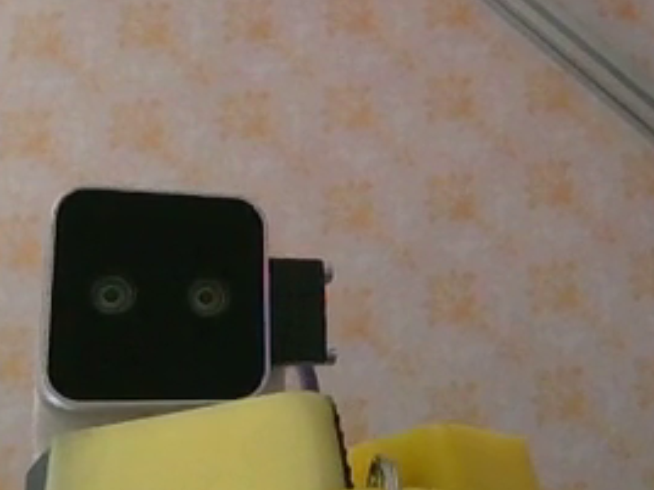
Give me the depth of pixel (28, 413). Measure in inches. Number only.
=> 31.2
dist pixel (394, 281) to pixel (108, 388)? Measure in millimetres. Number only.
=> 657
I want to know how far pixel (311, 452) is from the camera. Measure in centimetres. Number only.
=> 10.3
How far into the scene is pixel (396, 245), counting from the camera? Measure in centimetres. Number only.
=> 83.8
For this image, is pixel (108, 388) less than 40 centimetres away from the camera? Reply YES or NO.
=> YES
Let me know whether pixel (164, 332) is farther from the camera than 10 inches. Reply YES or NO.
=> NO
